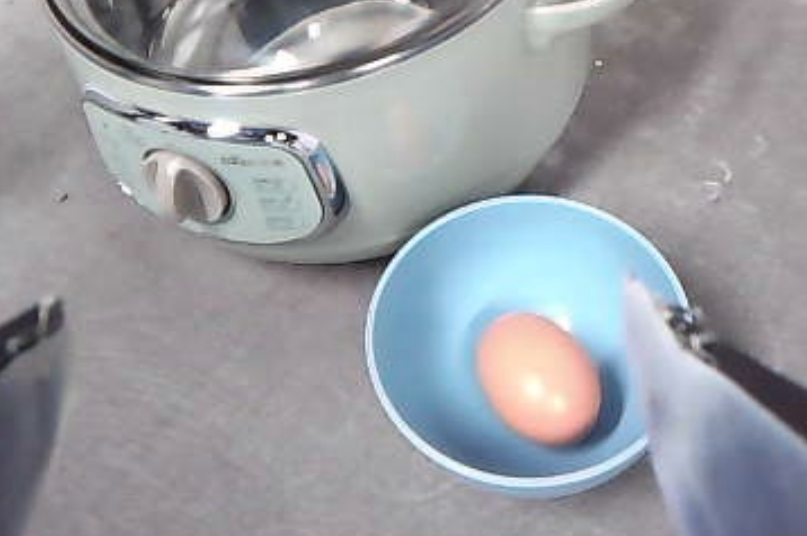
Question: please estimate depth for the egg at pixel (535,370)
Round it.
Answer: 38 centimeters

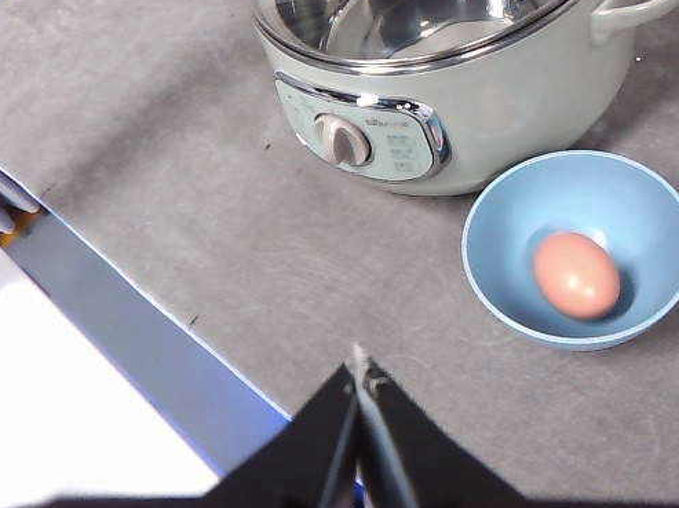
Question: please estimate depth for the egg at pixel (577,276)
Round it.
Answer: 35 centimeters

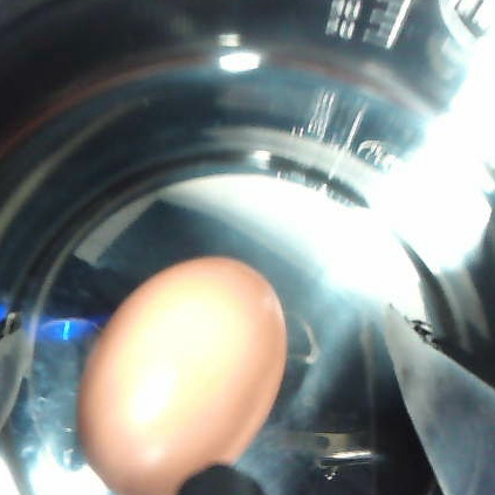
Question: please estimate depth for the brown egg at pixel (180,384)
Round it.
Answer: 10 centimeters

